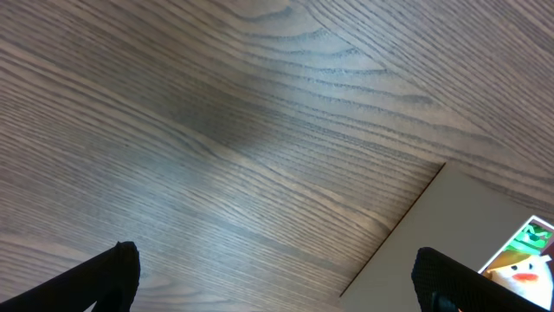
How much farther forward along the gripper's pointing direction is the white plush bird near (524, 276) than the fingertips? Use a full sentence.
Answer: For the fingertips to be even with the white plush bird near (524, 276), the arm must advance 12.6cm.
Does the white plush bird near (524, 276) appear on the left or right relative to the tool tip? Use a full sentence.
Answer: The white plush bird near (524, 276) lies to the gripper's right.
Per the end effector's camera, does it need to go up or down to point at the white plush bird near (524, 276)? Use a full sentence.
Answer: In the camera picture, the vertical way to aim at the white plush bird near (524, 276) is down.
